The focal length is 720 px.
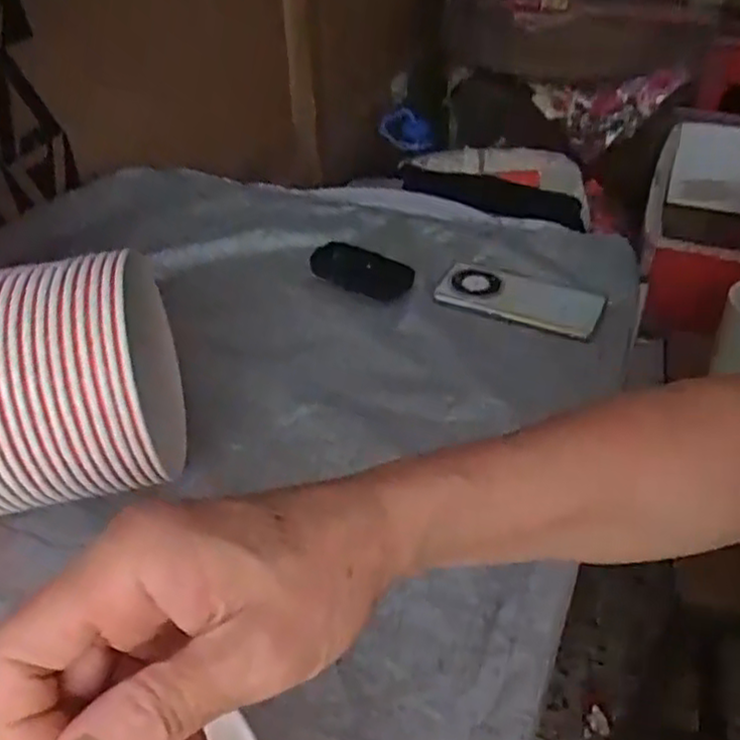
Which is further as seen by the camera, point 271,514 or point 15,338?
point 15,338

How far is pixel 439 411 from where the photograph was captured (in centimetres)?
59.7

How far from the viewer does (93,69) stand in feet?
4.29

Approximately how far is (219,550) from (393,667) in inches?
10.51

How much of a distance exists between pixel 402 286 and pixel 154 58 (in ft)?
2.56

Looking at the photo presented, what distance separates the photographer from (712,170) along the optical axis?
5.562 feet

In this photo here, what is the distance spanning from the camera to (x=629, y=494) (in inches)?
11.99

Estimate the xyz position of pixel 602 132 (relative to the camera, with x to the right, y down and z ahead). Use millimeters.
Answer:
(480, -491, 1491)

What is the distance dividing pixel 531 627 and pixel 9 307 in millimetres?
386

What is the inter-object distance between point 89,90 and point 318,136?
18.61 inches

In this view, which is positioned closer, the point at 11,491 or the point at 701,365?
the point at 11,491

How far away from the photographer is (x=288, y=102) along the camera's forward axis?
1.20m

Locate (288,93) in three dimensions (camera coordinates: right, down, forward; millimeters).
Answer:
(-134, -457, 1191)

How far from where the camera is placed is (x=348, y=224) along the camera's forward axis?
32.63 inches

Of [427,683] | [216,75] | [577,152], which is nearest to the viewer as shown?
[427,683]

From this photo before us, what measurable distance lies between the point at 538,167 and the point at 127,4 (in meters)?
0.71

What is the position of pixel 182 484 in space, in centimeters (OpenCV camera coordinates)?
(-14.5, 8.9, 56.1)

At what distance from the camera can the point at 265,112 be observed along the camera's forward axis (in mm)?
1234

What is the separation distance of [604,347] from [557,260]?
150 mm

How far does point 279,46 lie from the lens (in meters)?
1.13

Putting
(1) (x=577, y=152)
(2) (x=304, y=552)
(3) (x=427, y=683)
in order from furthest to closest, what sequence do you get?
(1) (x=577, y=152)
(3) (x=427, y=683)
(2) (x=304, y=552)

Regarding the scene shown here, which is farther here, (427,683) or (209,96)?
(209,96)

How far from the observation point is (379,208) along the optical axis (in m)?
0.90
